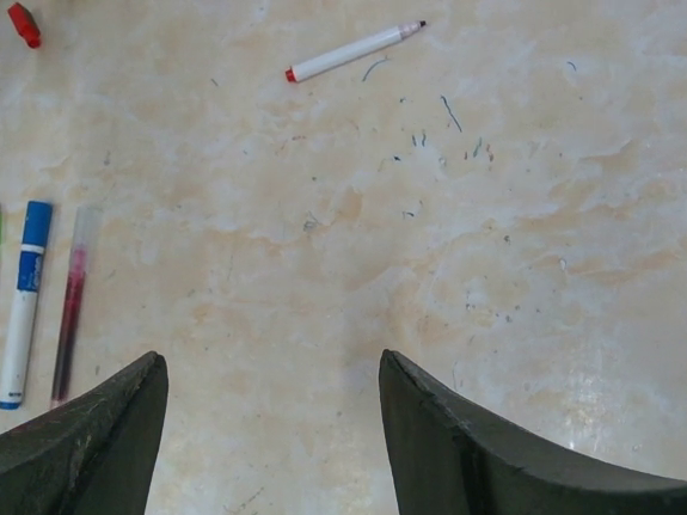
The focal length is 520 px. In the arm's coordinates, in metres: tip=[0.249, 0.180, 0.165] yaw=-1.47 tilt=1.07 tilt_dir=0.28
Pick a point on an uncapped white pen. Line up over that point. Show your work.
Uncapped white pen: pixel (355, 51)
Going straight down, the gripper lands at: (359, 371)
Error right in the picture: about 0.005 m
Error up in the picture: about 0.188 m
Picture right, in the arm's axes = (cos(yaw), sin(yaw)) = (cos(-1.47), sin(-1.47)) = (0.101, -0.995)
Picture up, in the arm's axes = (-sin(yaw), cos(yaw)) = (0.995, 0.101)
Move = error right * picture right + error up * picture up = 0.005 * (0.101, -0.995) + 0.188 * (0.995, 0.101) = (0.188, 0.014) m
New position = tip + move = (0.249, 0.180) + (0.188, 0.014) = (0.437, 0.194) m
Distance to move = sqrt(0.188^2 + 0.014^2) = 0.189 m
Lined up before moving (within 0.02 m)? 0.189 >= 0.02, so no
